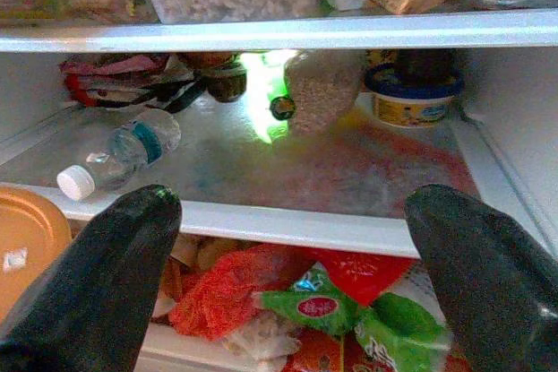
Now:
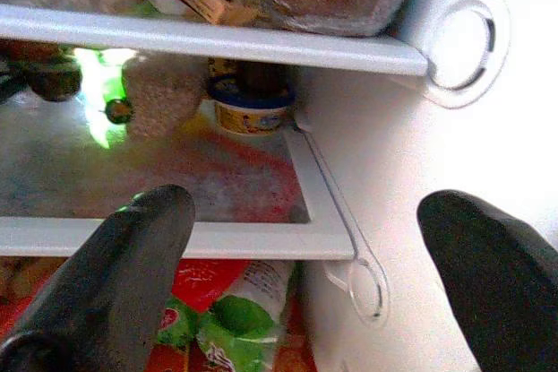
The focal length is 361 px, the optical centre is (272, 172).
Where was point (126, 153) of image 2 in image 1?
[288, 147]
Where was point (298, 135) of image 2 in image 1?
[469, 126]
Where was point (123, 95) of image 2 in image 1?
[285, 93]
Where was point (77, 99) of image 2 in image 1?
[243, 99]
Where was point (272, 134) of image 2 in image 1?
[437, 126]
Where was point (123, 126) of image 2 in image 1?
[285, 122]
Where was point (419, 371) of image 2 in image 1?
out of view
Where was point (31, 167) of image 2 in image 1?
[213, 160]
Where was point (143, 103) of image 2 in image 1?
[305, 99]
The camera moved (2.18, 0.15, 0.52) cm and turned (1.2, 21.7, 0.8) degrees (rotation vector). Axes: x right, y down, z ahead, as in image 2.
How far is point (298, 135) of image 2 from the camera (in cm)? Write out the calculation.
In image 1: (469, 126)
Lens distortion: small
With the camera's turn undone = (469, 126) rotated by (-1.2, -21.7, -0.8) degrees = (315, 137)
Shift in x = 315 - 298 = 17 px
Pixels from centre = 315 - 272 = 43 px
Depth = (focal length * move right - pixels from centre * move ahead) / shift = (361 * 2.18 - 43 * 0.52) / 17 = (786.98 - 22.36) / 17 = 764.62 / 17 = 45.0 cm
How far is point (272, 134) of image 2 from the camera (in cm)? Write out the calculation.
In image 1: (437, 126)
Lens distortion: small
With the camera's turn undone = (437, 126) rotated by (-1.2, -21.7, -0.8) degrees = (289, 136)
Shift in x = 289 - 272 = 17 px
Pixels from centre = 289 - 272 = 17 px
Depth = (focal length * move right - pixels from centre * move ahead) / shift = (361 * 2.18 - 17 * 0.52) / 17 = (786.98 - 8.84) / 17 = 778.14 / 17 = 45.8 cm
